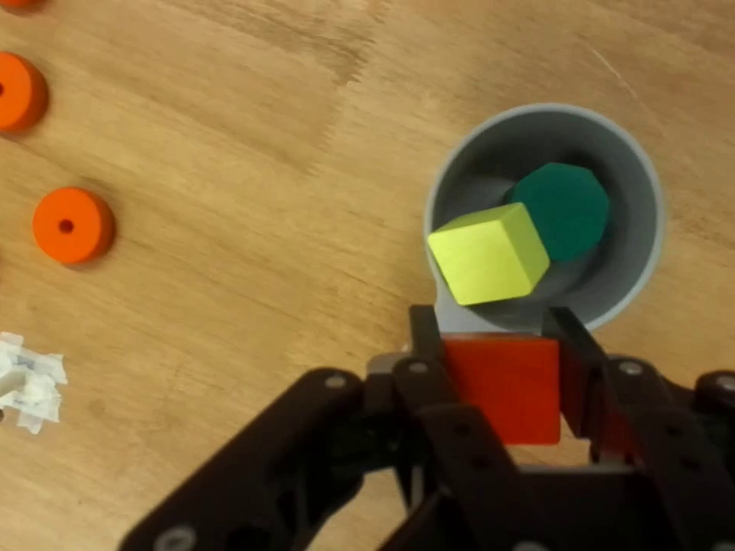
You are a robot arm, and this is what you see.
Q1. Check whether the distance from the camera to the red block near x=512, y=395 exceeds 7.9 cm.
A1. yes

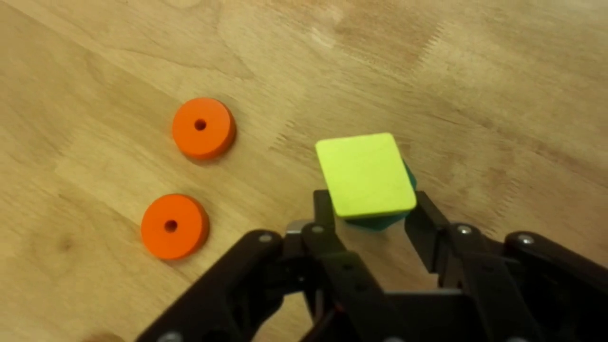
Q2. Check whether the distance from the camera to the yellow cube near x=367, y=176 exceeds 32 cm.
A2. no

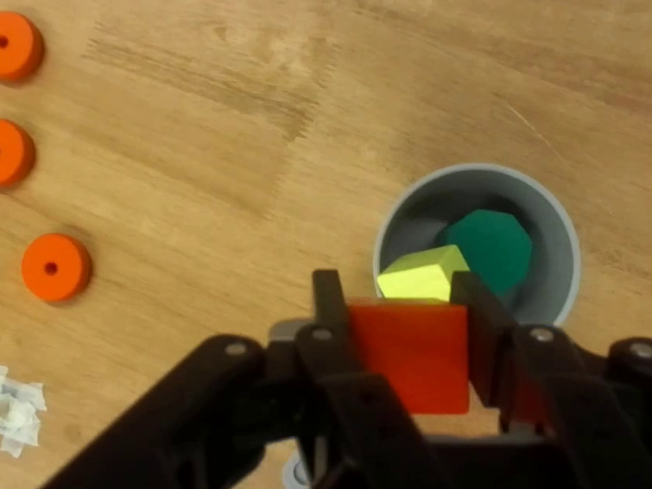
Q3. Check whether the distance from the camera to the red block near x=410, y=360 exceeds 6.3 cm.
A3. yes

